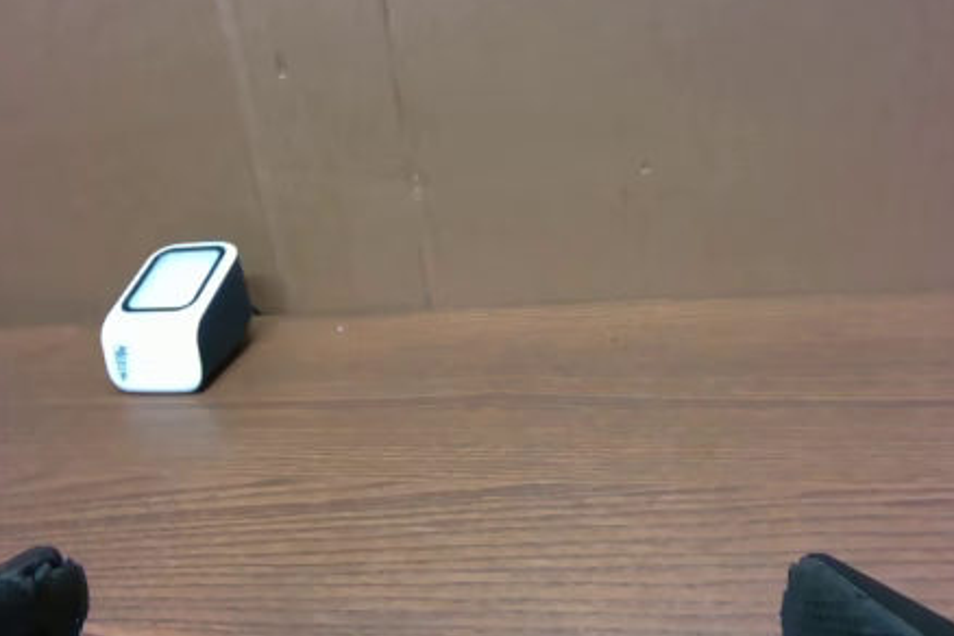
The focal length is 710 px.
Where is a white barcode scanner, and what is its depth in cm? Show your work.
Position in the image: (175, 329)
Edges: (107, 316), (249, 316)
Size in the image = 249 - 107 = 142 px
Real size ≈ 11.5 cm
Distance = focal length · real size / size in the image = 710 · 11.5 / 142 = 57.5 cm
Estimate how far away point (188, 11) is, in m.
0.598
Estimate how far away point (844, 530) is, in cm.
34.4
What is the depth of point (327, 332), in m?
0.652
